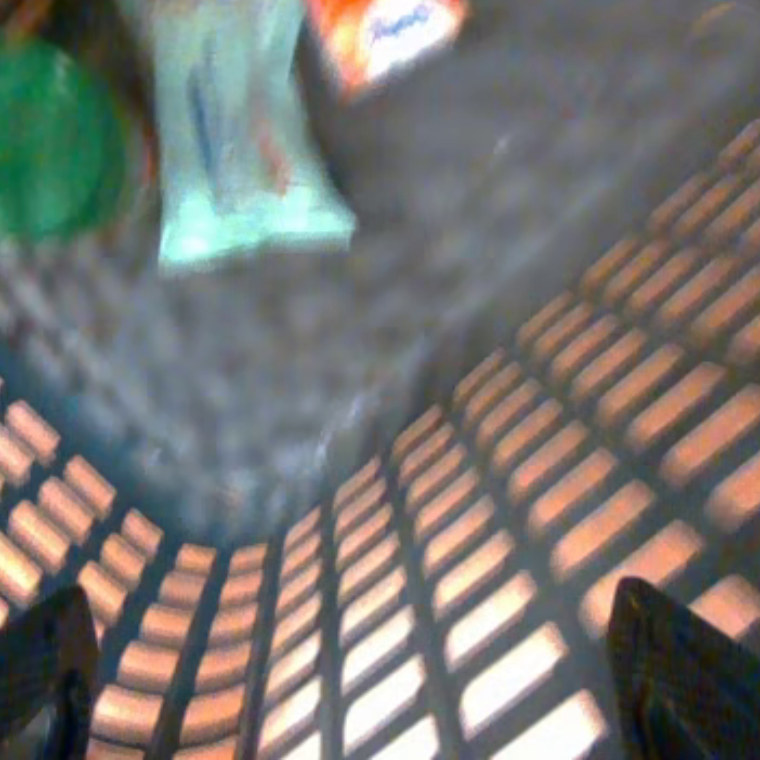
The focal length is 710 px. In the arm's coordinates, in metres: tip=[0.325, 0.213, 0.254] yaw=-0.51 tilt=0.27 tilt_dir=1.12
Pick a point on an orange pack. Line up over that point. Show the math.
Orange pack: pixel (386, 22)
Going straight down, the gripper lands at: (364, 349)
Gap right in the picture ≈ 0.007 m
Gap up in the picture ≈ 0.139 m
Picture right, in the arm's axes = (cos(yaw), sin(yaw)) = (cos(-0.51), sin(-0.51)) = (0.873, -0.488)
Picture up, in the arm's axes = (-sin(yaw), cos(yaw)) = (0.488, 0.873)
Move = gap right * picture right + gap up * picture up = 0.007 * (0.873, -0.488) + 0.139 * (0.488, 0.873) = (0.074, 0.118) m
Target = tip + move = (0.325, 0.213) + (0.074, 0.118) = (0.399, 0.331) m
Length of the move = sqrt(0.074^2 + 0.118^2) = 0.139 m
Lined up to begin with (within 0.02 m)? 0.139 >= 0.02, so no
